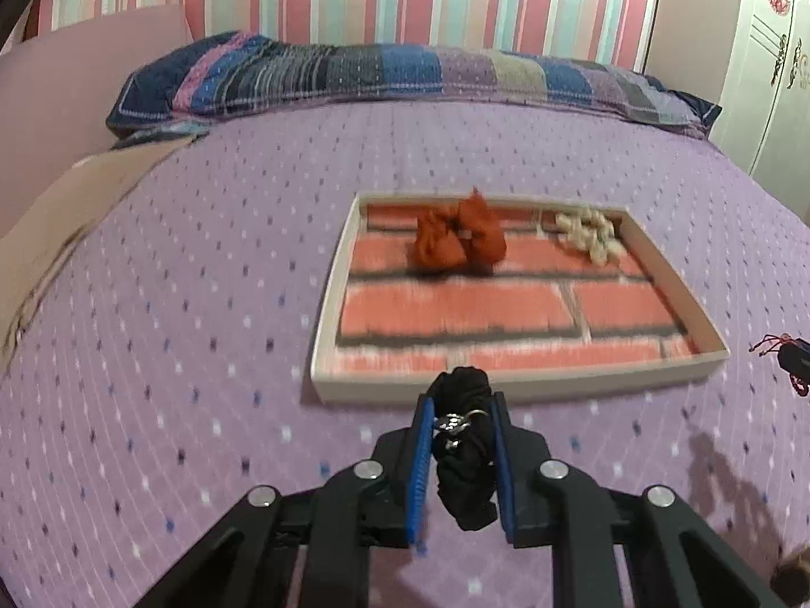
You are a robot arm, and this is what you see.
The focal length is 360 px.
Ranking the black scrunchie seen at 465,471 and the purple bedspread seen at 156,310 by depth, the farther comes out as the purple bedspread.
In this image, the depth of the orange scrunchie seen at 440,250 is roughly 307 millimetres.
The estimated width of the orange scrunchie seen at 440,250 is 84 millimetres.
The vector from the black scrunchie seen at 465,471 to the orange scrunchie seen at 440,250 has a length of 229 millimetres.
